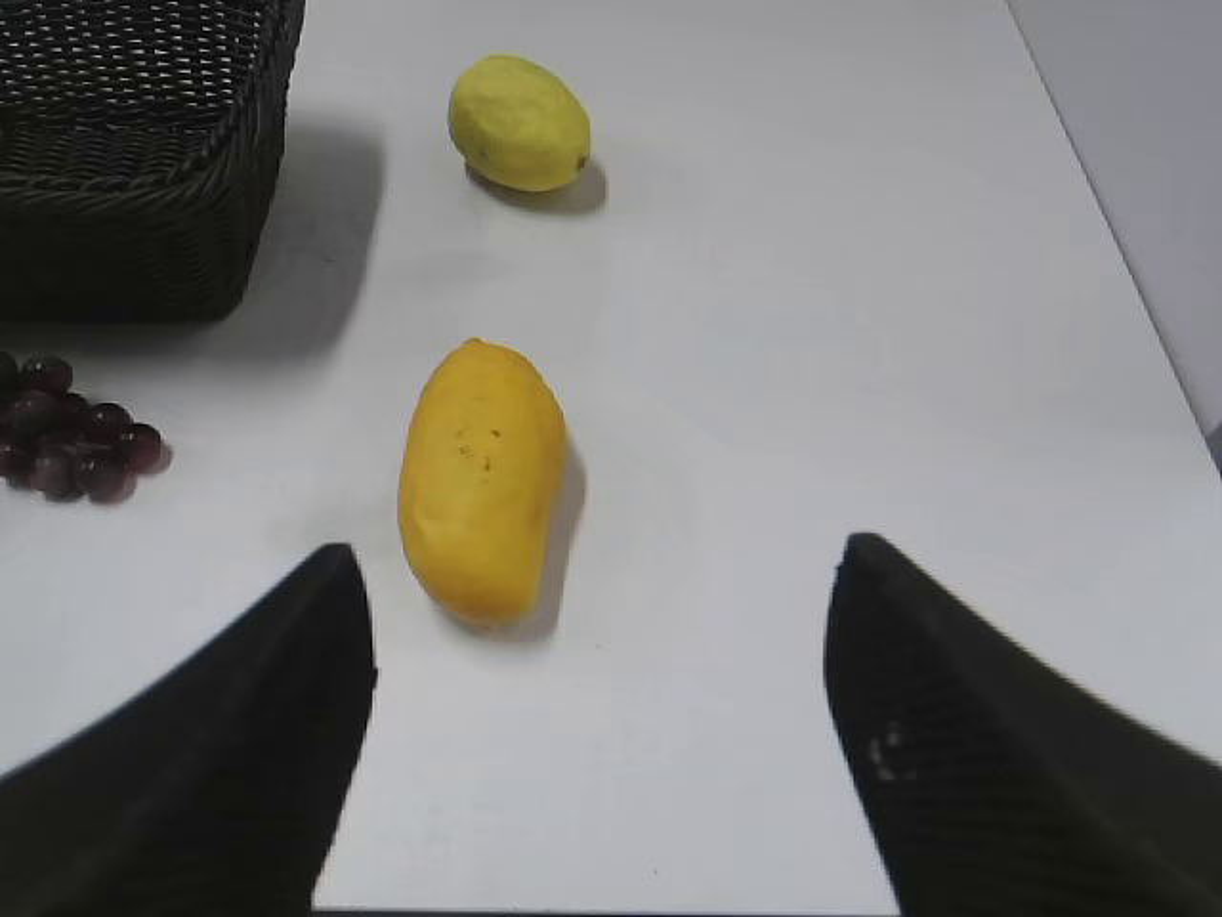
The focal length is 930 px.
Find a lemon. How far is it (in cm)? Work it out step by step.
Pixel: (518, 123)
Opposite edges: (465, 73), (572, 179)
Size in the image = √((572 − 465)² + (179 − 73)²) = 151 px
Physical size ≈ 7.5 cm
Depth = focal length × physical size / size in the image = 930 × 7.5 / 151 = 46.2 cm
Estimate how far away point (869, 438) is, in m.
0.419
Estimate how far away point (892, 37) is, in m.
0.612
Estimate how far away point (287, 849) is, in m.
0.094
